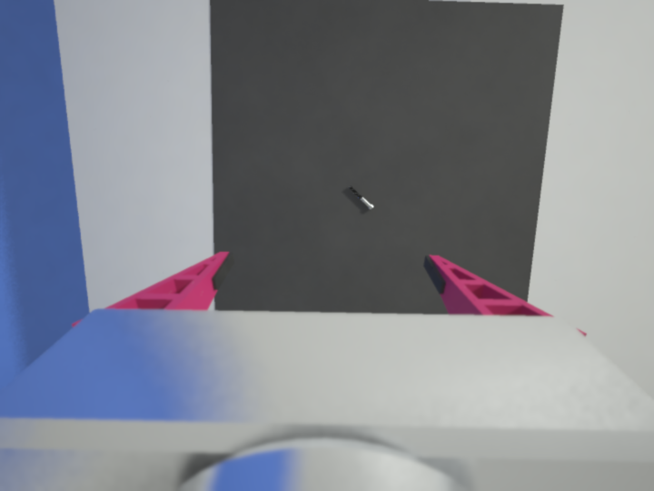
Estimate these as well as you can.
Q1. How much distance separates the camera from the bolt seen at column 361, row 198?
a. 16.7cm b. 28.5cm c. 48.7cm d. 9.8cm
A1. b

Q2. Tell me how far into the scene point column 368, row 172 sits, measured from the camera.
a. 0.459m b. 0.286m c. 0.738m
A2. b

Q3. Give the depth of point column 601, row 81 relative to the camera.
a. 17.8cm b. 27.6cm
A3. b

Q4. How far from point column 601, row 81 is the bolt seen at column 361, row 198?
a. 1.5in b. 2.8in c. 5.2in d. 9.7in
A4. d

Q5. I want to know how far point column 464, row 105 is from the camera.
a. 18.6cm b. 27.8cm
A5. b

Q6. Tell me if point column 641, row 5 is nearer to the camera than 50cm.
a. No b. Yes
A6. b

